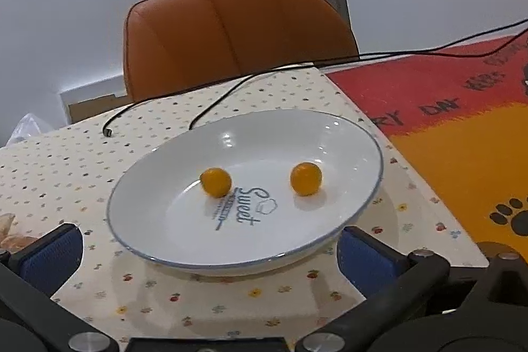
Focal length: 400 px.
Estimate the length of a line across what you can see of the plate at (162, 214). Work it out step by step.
Actual size ≈ 19.3 cm
Opposite edges: (112, 232), (382, 155)
Size in the image = sqrt((382 - 112)^2 + (232 - 155)^2) = 281 px
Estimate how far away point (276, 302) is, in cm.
22.0
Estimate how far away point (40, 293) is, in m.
0.070
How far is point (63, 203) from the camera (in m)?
0.393
